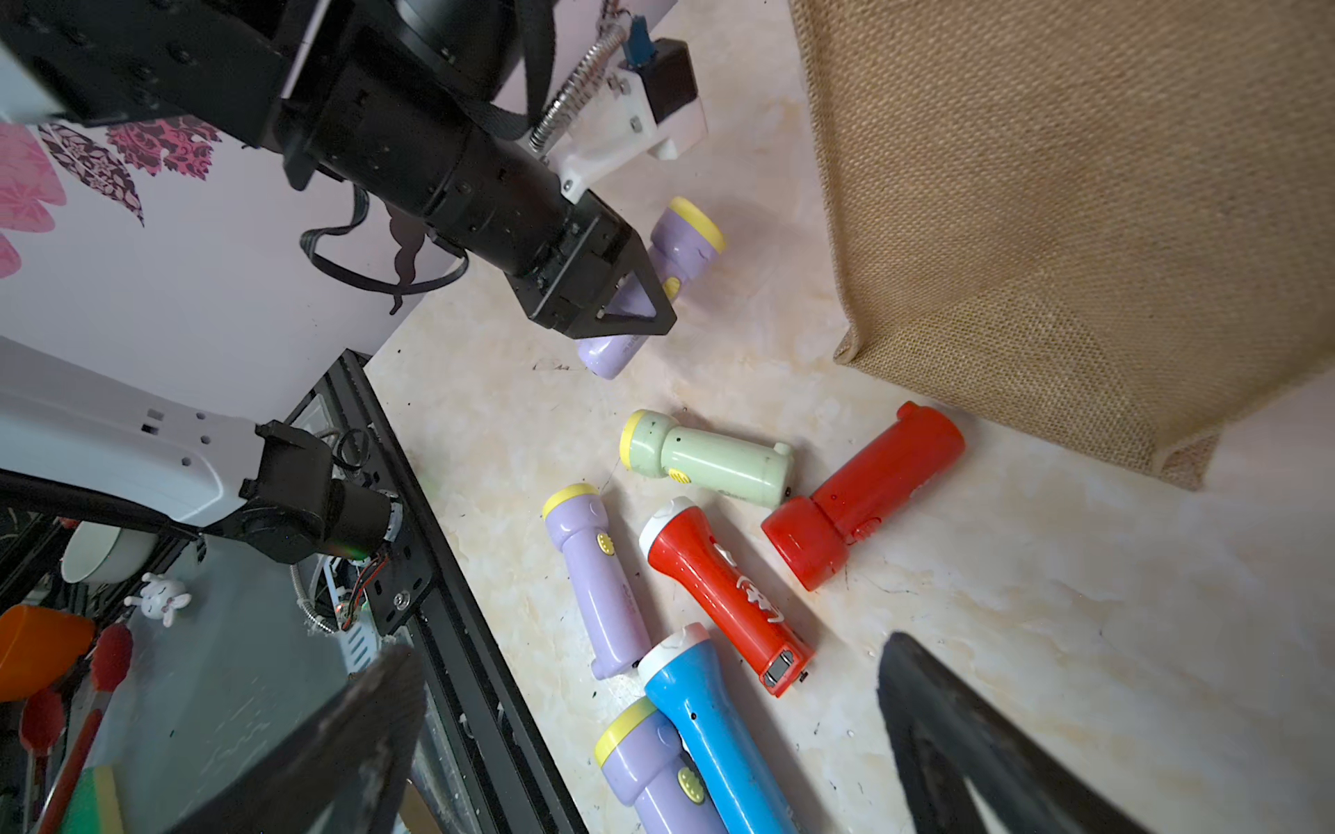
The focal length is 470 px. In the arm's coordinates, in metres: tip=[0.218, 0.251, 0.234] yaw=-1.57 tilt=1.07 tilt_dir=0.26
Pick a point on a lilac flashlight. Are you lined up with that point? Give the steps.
Lilac flashlight: pixel (683, 242)
Where the gripper would land if lowered vertically: (816, 696)
Offset right in the image ≈ -0.025 m
Offset up in the image ≈ 0.228 m
Image right, in the arm's axes = (cos(yaw), sin(yaw)) = (cos(-1.57), sin(-1.57)) = (0.001, -1.000)
Image up, in the arm's axes = (-sin(yaw), cos(yaw)) = (1.000, 0.001)
Move = offset right × image right + offset up × image up = -0.025 × (0.001, -1.000) + 0.228 × (1.000, 0.001) = (0.228, 0.025) m
Target = tip + move = (0.218, 0.251) + (0.228, 0.025) = (0.446, 0.276) m
Distance to move = √(0.228² + 0.025²) = 0.229 m
Lined up (within 0.02 m)? 0.229 ≥ 0.02, so no
